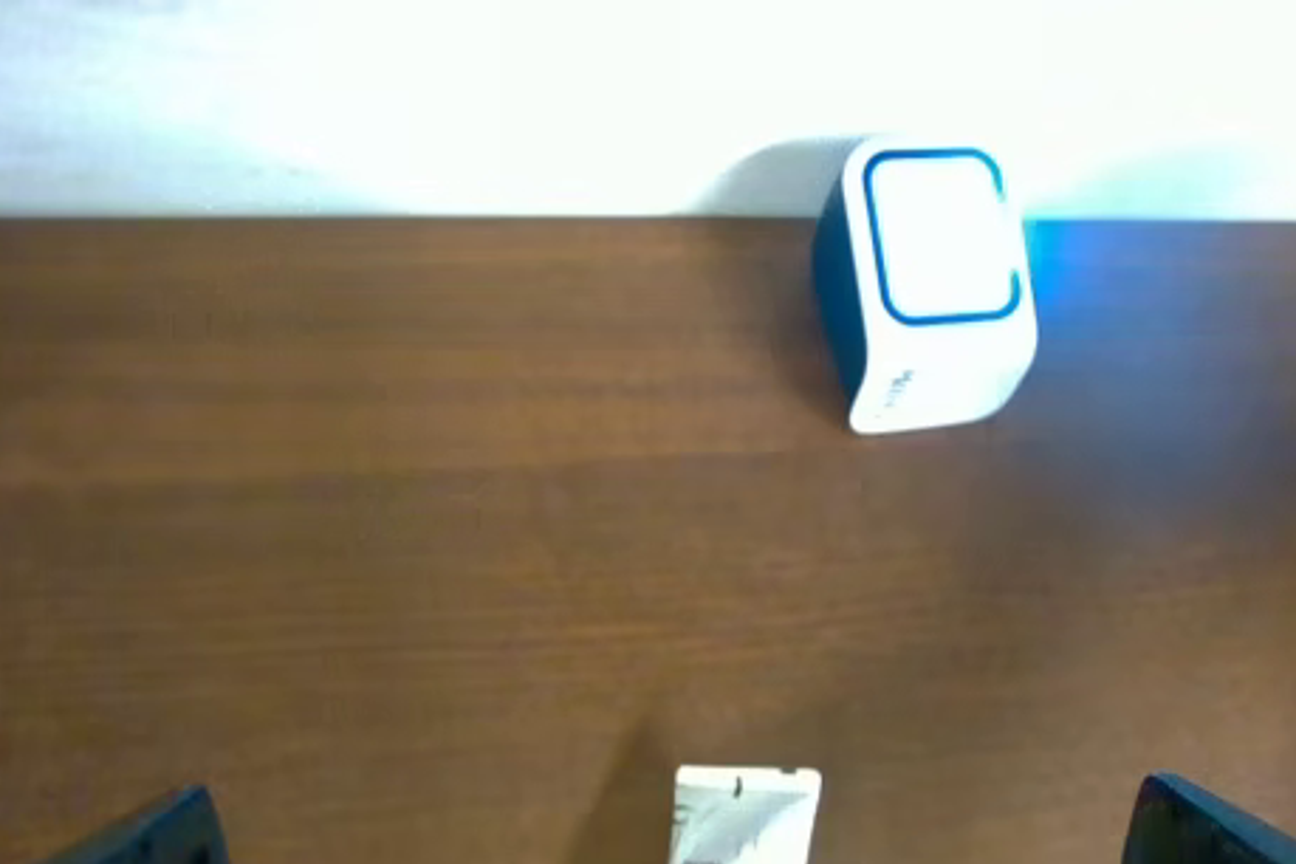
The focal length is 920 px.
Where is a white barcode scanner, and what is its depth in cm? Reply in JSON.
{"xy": [921, 278], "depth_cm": 44.1}
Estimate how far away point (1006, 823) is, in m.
0.41
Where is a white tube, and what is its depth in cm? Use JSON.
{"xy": [727, 851], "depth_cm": 33.6}
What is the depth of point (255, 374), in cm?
44.3
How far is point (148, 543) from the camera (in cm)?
40.1
